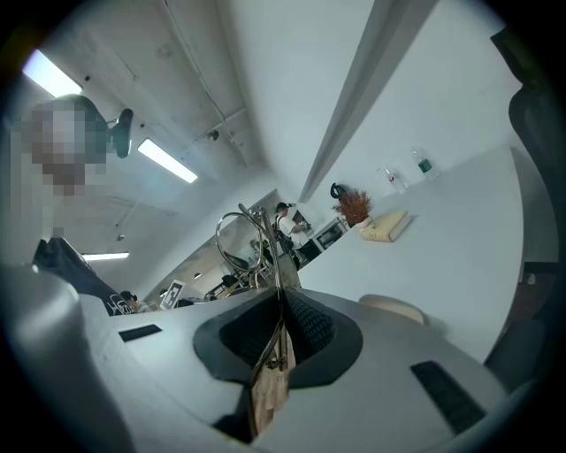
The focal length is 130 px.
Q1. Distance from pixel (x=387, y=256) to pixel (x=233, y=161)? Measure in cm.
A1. Roughly 335.8 cm in a straight line.

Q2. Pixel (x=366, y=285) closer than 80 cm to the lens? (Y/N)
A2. Y

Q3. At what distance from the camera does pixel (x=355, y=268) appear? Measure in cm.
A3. That's 49.0 cm.

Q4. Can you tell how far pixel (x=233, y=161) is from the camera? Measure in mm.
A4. 2894 mm.

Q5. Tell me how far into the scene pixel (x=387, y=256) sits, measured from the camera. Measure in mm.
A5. 395 mm.

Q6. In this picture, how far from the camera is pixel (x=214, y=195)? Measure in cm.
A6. Roughly 317.5 cm from the viewpoint.

